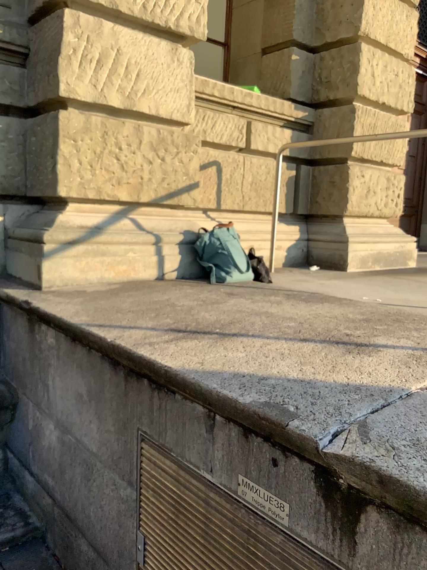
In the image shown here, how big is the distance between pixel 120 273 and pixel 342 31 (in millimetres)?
3143

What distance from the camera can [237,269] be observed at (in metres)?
2.90

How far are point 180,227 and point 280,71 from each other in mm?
2204

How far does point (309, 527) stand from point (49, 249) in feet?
6.01

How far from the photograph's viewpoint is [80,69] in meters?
2.49

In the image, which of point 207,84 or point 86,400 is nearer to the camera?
point 86,400

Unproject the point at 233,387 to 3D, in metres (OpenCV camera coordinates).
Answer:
(0.05, 0.27, 1.17)

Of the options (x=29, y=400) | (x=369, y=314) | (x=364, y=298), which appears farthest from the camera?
(x=29, y=400)

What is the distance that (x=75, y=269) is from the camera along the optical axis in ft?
8.15

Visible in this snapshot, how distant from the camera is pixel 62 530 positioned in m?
2.35

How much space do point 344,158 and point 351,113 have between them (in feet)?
1.29

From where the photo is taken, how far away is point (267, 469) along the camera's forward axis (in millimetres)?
1224

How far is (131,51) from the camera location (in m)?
2.68

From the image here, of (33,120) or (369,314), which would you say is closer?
(369,314)

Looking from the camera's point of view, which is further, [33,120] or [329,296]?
[33,120]

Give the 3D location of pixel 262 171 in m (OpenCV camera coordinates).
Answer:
(0.43, -0.93, 4.12)

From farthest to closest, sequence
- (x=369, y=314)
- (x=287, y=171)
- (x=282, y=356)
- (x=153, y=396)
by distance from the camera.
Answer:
(x=287, y=171), (x=369, y=314), (x=153, y=396), (x=282, y=356)

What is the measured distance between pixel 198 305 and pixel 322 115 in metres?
3.02

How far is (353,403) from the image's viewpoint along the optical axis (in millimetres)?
1085

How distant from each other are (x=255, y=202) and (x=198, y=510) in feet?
9.81

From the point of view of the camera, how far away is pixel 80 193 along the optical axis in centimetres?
262

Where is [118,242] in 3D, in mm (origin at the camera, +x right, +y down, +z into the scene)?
(-532, -202, 2670)

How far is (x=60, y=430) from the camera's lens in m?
2.31
